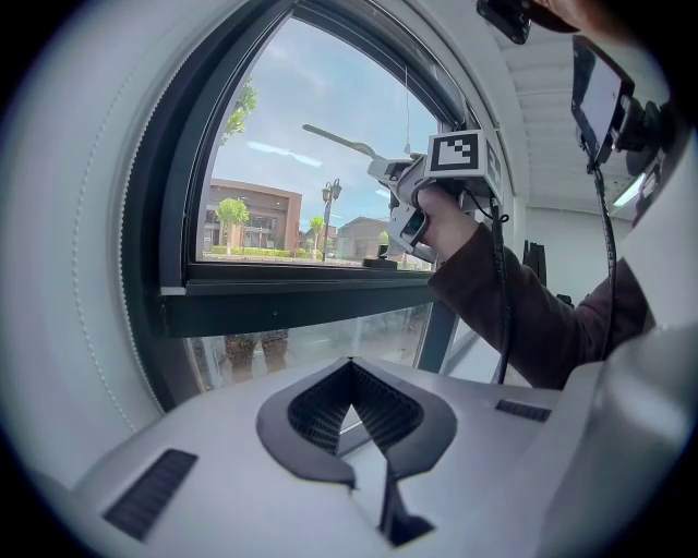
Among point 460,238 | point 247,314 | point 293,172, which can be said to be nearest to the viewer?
point 460,238

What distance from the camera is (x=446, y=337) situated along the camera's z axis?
67.8 centimetres

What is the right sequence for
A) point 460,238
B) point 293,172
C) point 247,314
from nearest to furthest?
point 460,238
point 247,314
point 293,172

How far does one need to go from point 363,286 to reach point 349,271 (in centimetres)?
4.2

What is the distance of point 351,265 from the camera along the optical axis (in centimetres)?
37.6

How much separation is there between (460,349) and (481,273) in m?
1.617

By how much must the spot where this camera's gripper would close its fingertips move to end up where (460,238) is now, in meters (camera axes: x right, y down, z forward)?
(0.120, -0.099, 0.055)

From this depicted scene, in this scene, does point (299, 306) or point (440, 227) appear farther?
point (299, 306)

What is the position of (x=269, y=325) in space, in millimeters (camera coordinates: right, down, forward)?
(-129, 78, 249)

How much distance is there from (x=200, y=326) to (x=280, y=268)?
15.1 centimetres

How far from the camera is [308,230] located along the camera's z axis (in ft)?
1.076

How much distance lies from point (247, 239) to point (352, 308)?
0.245 m

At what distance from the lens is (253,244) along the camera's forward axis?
0.887 ft

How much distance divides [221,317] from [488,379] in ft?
6.031

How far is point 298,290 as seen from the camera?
0.845ft

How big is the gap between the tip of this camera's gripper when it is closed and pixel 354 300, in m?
0.230

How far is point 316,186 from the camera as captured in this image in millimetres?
321

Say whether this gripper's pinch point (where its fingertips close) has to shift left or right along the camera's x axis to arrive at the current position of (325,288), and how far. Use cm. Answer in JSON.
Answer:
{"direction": "left", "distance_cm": 4.9}

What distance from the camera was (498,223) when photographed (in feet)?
0.446

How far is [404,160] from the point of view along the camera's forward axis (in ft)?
0.625

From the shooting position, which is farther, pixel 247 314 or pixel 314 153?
pixel 314 153

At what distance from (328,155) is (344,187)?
8.3 centimetres

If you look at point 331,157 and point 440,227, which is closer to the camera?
point 440,227

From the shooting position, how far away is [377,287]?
36.2 centimetres

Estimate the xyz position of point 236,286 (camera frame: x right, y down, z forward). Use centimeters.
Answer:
(-15.6, 1.2, 20.2)

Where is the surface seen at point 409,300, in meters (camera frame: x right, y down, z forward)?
(0.177, 0.066, 0.464)

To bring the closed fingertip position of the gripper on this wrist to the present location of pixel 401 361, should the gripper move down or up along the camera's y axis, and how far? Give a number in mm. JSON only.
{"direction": "down", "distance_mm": 319}
